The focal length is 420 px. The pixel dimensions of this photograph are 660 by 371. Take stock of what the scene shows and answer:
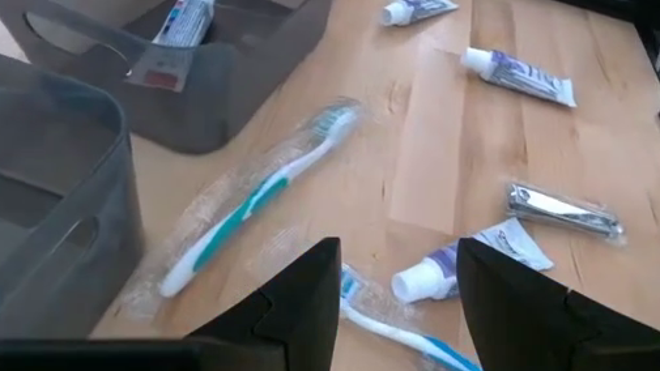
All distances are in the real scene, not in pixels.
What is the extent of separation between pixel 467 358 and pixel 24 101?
0.734 ft

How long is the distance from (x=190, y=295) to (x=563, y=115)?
1.006 ft

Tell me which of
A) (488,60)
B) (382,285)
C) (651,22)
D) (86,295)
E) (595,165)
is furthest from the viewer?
(651,22)

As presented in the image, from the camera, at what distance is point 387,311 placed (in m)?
0.209

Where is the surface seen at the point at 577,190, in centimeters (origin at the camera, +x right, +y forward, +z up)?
(17.3, 28.1, -0.3)

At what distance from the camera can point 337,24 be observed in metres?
0.362

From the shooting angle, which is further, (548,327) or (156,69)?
(156,69)

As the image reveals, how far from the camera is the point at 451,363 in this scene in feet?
0.623

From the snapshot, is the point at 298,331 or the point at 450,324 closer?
the point at 298,331

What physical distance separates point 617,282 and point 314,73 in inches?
9.61

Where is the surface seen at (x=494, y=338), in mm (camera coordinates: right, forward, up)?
(32, 80, -30)

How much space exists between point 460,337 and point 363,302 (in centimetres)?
5.2

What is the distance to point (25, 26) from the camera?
0.720 feet

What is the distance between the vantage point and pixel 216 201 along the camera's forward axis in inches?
9.25

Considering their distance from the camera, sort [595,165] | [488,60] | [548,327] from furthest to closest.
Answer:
[488,60] → [595,165] → [548,327]

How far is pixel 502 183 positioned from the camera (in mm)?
275

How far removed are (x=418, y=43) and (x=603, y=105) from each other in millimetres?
169

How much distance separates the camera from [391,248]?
233 mm

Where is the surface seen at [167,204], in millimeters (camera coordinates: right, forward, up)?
(-86, 233, -10)

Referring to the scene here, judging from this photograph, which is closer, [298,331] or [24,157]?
[298,331]

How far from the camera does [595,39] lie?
1.372 feet

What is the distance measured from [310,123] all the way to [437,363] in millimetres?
162

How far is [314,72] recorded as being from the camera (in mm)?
318
